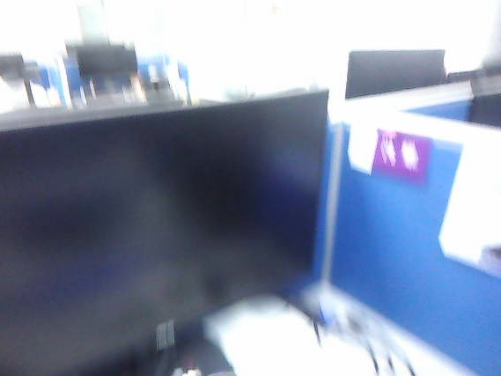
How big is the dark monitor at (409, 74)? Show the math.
True size ≈ 41.2 cm
Endpoints: (348, 74), (445, 74)
Size in the image = 445 - 348 = 97 px
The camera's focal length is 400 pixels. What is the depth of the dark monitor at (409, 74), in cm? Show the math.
Distance from the camera = focal length × true size / size in the image = 400 × 41.2 / 97 = 169.9 cm
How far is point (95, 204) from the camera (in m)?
0.48
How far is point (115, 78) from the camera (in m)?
3.29
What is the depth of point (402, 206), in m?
0.81
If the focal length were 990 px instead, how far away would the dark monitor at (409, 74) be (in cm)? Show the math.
Distance from the camera = focal length × true size / size in the image = 990 × 41.2 / 97 = 420.5 cm
